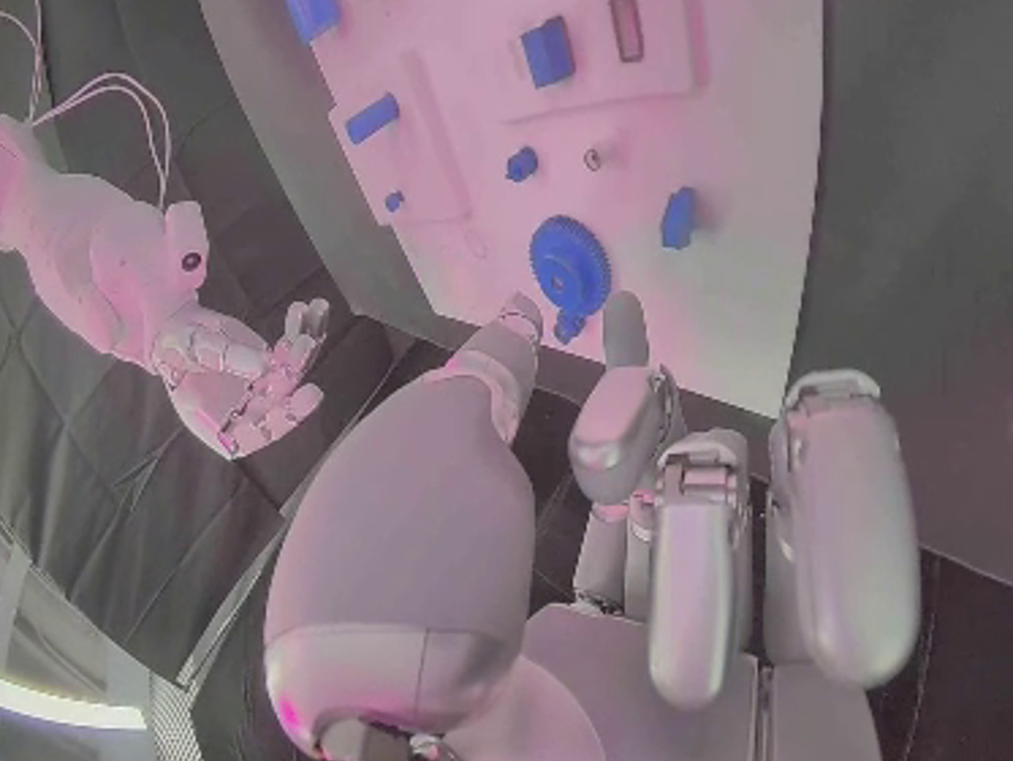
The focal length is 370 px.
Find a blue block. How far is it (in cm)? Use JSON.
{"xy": [549, 55], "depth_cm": 13.5}
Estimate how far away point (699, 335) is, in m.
0.219
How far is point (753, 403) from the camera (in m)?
0.222
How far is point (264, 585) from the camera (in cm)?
90.2
